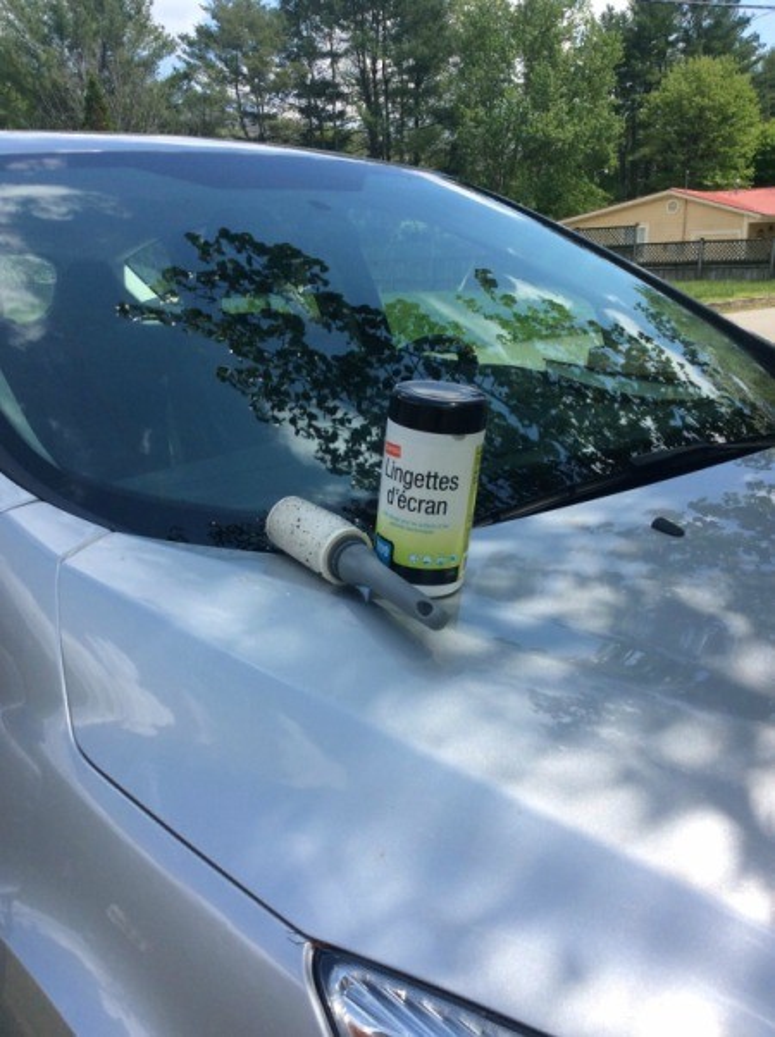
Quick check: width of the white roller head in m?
0.05
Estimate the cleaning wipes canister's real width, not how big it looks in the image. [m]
0.08
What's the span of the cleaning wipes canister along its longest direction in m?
0.19
